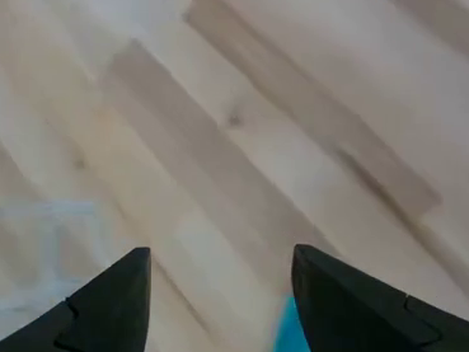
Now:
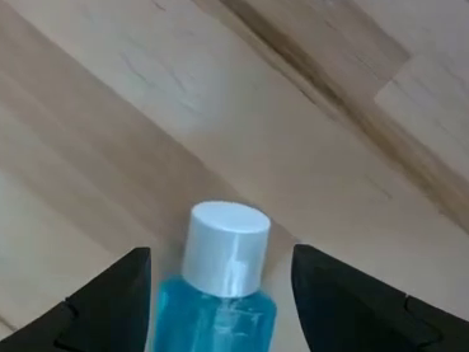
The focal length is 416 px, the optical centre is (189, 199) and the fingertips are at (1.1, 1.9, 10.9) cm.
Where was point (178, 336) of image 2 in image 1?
[292, 342]
